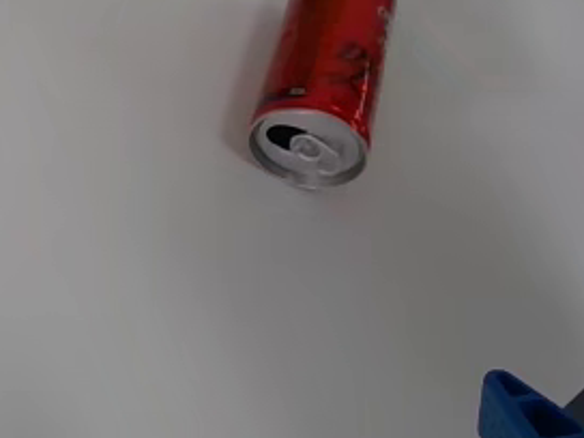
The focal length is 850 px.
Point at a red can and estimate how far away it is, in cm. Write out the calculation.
Location: (318, 101)
Edges: (274, 59), (378, 86)
Size in pixels = √((378 - 274)² + (86 - 59)²) = 107 px
Physical size ≈ 4.5 cm
Distance = focal length × physical size / size in pixels = 850 × 4.5 / 107 = 35.7 cm
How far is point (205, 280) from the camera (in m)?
0.326
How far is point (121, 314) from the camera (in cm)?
30.3
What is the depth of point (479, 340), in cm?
37.4
